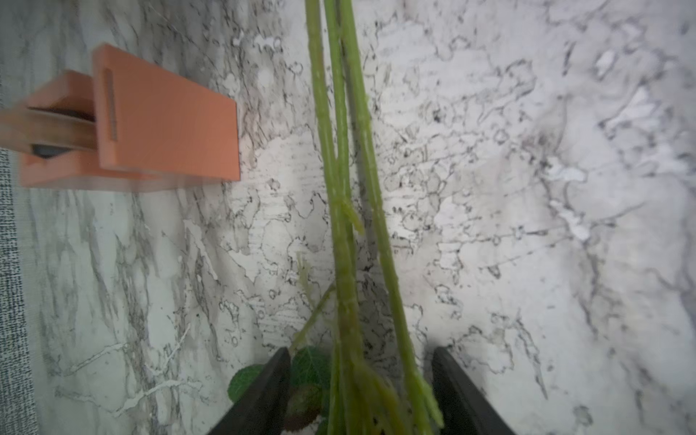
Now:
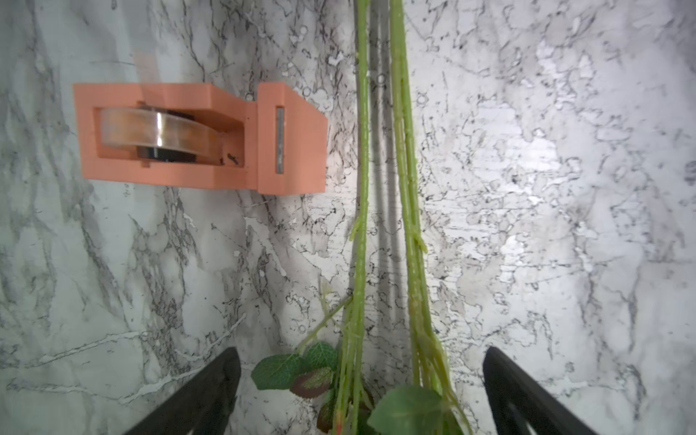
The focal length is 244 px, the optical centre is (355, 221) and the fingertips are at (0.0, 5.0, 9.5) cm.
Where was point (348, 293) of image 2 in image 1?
[271, 296]
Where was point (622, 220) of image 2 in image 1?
[627, 140]
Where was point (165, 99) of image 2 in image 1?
[42, 96]
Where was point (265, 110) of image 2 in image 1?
[97, 78]
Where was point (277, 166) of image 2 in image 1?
[110, 134]
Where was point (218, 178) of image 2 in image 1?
[82, 164]
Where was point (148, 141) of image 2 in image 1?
[20, 139]
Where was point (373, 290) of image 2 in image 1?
[295, 291]
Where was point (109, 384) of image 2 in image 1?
[107, 396]
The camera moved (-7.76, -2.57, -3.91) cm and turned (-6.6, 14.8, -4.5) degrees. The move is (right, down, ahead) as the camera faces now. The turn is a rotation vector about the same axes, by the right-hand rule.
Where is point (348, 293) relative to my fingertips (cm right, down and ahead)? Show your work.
In image 1: (271, 296)
Lens distortion: small
With the camera's turn undone = (271, 296) rotated by (6.6, -14.8, 4.5) degrees = (190, 264)
Disparity in x = 190 − 348 = -158 px
Pixels from centre = 190 − 355 = -165 px
Depth = (focal length × move right − pixels from centre × move ahead) / disparity = (244 × (-7.76) − (-165) × (-3.91)) / (-158) = (-1893.44 − 645.15) / (-158) = -2538.59 / (-158) = 16.1 cm
Right of the camera ≈ -0.5 cm
Down from the camera ≈ 4.4 cm
Offset = (right, down, depth) − fingertips = (-0.5, 4.4, 16.1) − (0.0, 5.0, 9.5) = (-0.5, -0.6, 6.6) cm
Between the fingers? no
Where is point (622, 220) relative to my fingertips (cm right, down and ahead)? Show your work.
In image 1: (627, 140)
Lens distortion: small
With the camera's turn undone = (627, 140) rotated by (6.6, -14.8, 4.5) degrees = (527, 144)
Disparity in x = 527 − 622 = -95 px
Pixels from centre = 527 − 355 = 172 px
Depth = (focal length × move right − pixels from centre × move ahead) / disparity = (244 × (-7.76) − 172 × (-3.91)) / (-95) = (-1893.44 − (-672.52)) / (-95) = -1220.92 / (-95) = 12.9 cm
Right of the camera = (x − centre x) × depth / focal length = (622 − 355) × 12.9 / 244 = 14.1 cm
Down from the camera = (y − centre y) × depth / focal length = (220 − 221) × 12.9 / 244 = -0.1 cm
Offset = (right, down, depth) − fingertips = (14.1, -0.1, 12.9) − (0.0, 5.0, 9.5) = (14.1, -5.1, 3.4) cm
Between the fingers? no
